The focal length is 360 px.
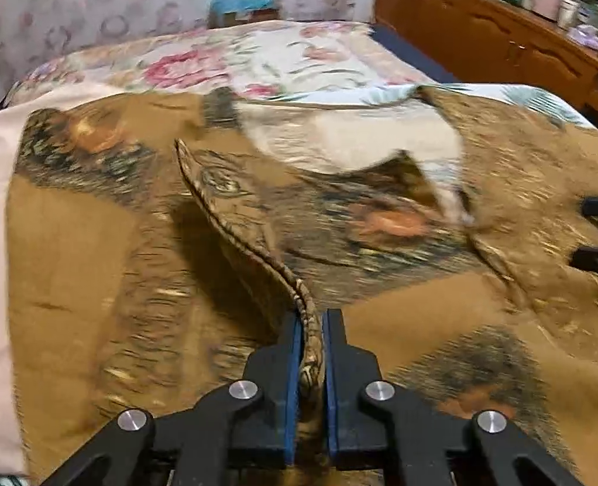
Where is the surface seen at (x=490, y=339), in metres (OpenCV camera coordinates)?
(0.087, 0.045, 0.147)

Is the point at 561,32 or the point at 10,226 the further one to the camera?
the point at 561,32

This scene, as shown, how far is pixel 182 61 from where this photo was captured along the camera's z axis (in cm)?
89.8

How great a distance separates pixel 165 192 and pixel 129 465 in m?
0.151

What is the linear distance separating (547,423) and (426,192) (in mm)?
148

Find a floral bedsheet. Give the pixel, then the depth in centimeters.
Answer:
(264, 55), 93.9 centimeters

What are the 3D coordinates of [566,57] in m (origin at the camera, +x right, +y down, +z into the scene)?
(0.995, -0.692, 0.952)

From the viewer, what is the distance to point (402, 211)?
202mm

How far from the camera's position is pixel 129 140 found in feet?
0.623

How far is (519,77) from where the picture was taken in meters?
1.182

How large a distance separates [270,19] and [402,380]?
5.900 feet

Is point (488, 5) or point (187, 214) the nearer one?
point (187, 214)

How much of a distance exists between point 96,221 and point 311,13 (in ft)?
6.776

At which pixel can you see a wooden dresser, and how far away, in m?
(498, 32), 1.193 m

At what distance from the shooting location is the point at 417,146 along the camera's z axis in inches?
10.04

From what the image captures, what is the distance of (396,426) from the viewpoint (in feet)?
0.218

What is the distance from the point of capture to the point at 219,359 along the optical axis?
0.138 m

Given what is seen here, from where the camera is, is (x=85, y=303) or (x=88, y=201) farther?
(x=88, y=201)

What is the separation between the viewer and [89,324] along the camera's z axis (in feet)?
0.428
